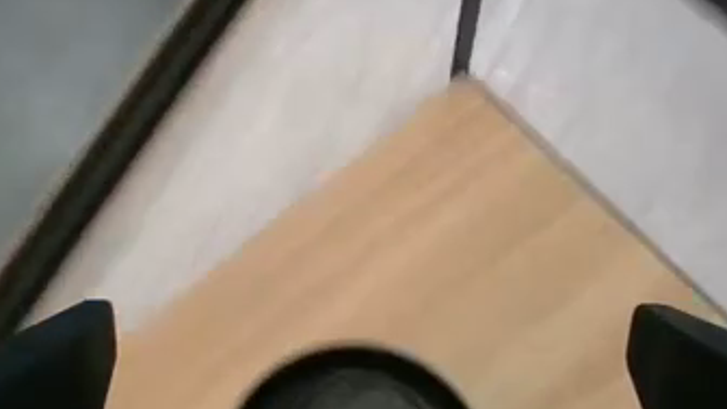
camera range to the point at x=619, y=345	11.6 inches
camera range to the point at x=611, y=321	11.8 inches
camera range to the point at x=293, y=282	12.2 inches
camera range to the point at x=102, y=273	14.4 inches
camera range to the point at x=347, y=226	12.6 inches
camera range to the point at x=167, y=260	14.4 inches
